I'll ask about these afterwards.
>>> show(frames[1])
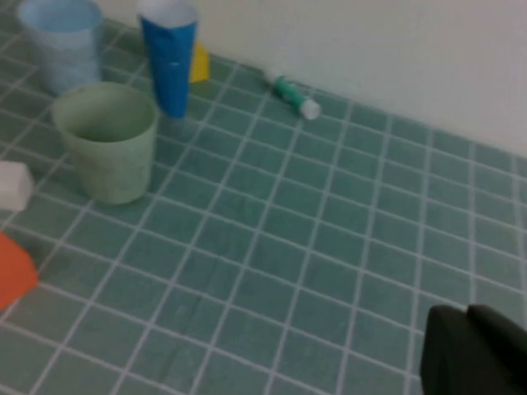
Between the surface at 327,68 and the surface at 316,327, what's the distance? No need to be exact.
Roughly 34 cm.

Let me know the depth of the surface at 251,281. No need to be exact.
Somewhere near 42 cm.

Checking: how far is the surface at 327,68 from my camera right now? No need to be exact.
About 61 cm.

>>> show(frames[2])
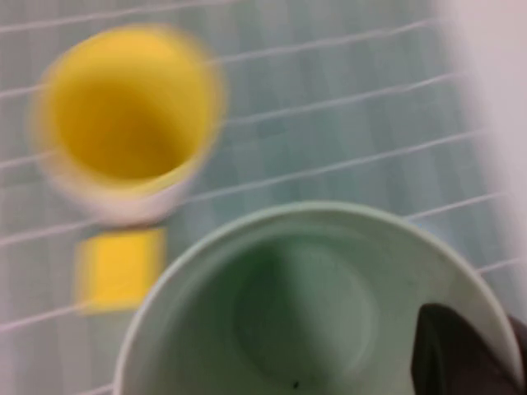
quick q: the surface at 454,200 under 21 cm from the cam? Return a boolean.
false

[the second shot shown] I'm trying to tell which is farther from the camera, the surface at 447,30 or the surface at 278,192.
I'd go with the surface at 447,30.

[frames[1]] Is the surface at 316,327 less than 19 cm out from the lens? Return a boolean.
false

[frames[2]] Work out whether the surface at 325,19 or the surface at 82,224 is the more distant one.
The surface at 325,19, it's more distant.

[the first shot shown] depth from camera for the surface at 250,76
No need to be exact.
62 cm, roughly.

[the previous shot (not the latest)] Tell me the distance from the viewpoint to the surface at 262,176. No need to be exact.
51 cm from the camera.

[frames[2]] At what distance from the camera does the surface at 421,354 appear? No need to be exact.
The surface at 421,354 sits about 11 cm away.

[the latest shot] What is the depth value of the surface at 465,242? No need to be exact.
Roughly 36 cm from the viewpoint.

